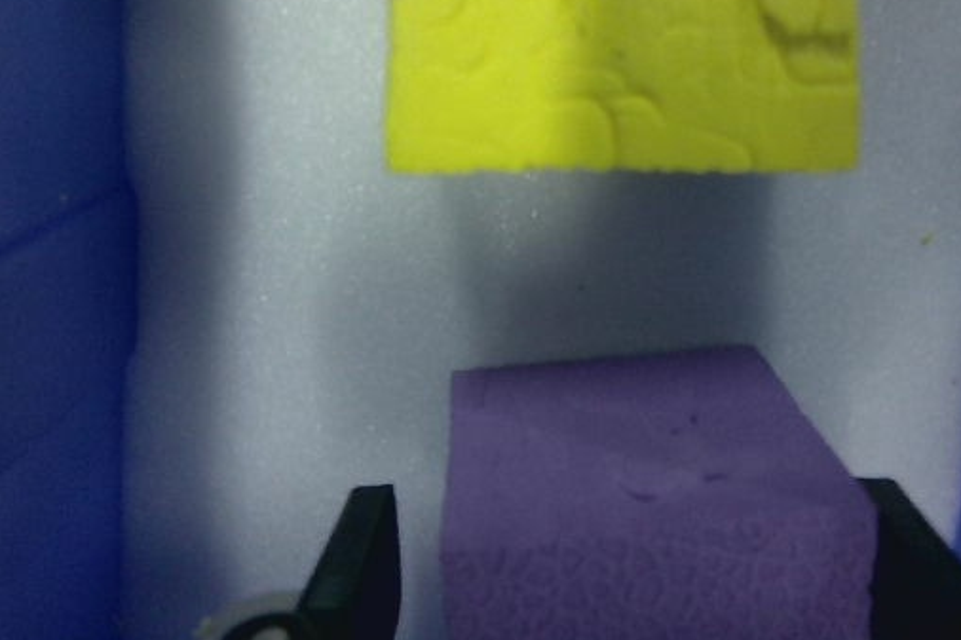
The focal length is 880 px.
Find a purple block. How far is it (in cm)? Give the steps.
Position in the image: (644, 504)
Endpoints: (447, 501), (866, 501)
Span in pixels = 866 - 447 = 419 px
Actual span: about 5.9 cm
Depth = focal length * actual span / span in pixels = 880 * 5.9 / 419 = 12.4 cm
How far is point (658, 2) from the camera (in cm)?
10.1
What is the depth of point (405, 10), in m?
0.101
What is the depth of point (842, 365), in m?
0.177
